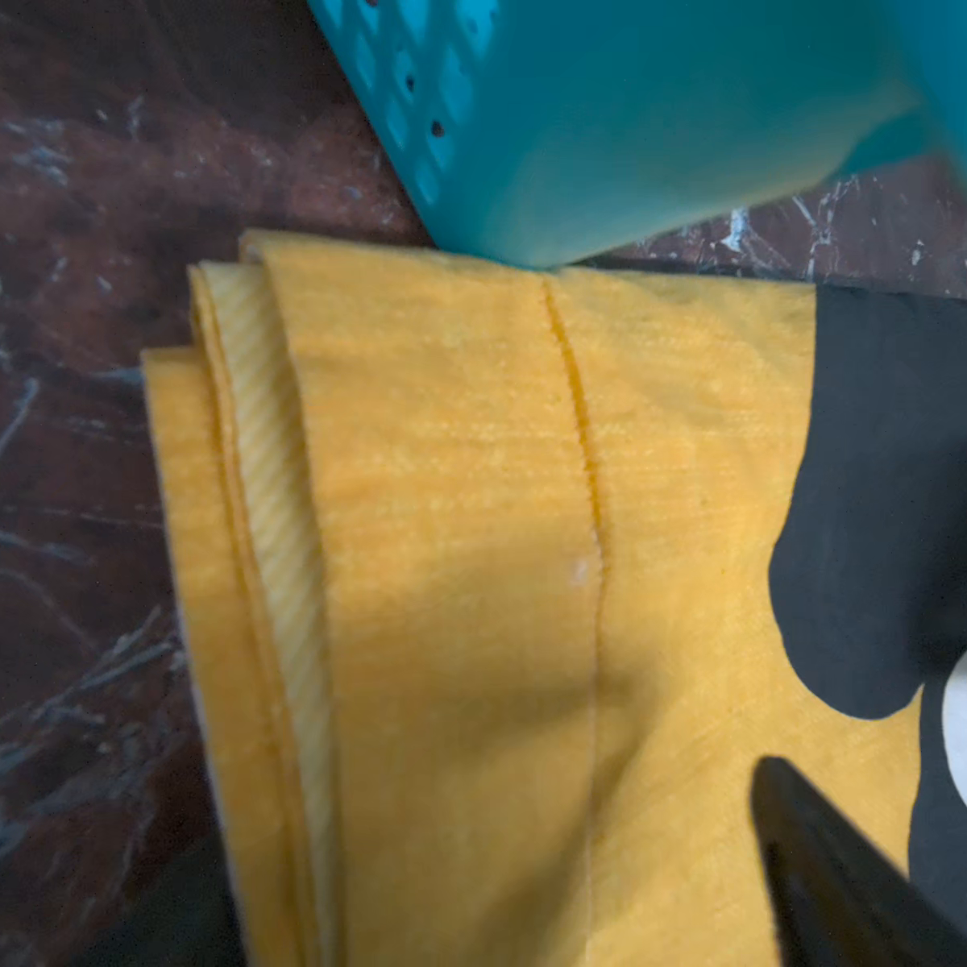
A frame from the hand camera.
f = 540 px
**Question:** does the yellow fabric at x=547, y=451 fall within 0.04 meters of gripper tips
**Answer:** no

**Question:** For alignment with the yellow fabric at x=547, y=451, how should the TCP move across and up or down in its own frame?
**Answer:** right by 0.003 meters; up by 0.050 meters

